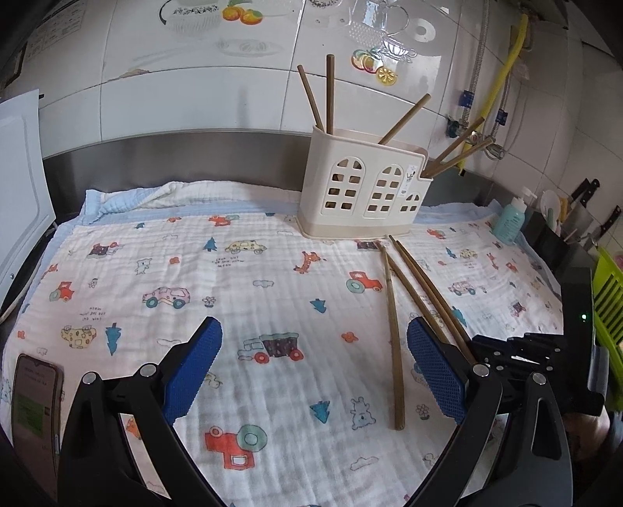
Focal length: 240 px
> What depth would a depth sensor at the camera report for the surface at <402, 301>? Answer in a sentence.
Looking through the camera, the surface at <402, 301> is about 260 mm away.
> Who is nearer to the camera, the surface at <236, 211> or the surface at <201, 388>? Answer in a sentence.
Weighing the surface at <236, 211> against the surface at <201, 388> for camera distance, the nearer is the surface at <201, 388>.
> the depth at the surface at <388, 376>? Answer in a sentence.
Looking through the camera, the surface at <388, 376> is about 182 mm away.
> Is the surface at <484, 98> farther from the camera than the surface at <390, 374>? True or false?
true
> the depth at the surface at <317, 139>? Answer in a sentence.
The range from the camera to the surface at <317, 139> is 265 mm.
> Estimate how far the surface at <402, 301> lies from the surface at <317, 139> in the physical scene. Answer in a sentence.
The Euclidean distance from the surface at <317, 139> to the surface at <402, 301> measures 214 mm.
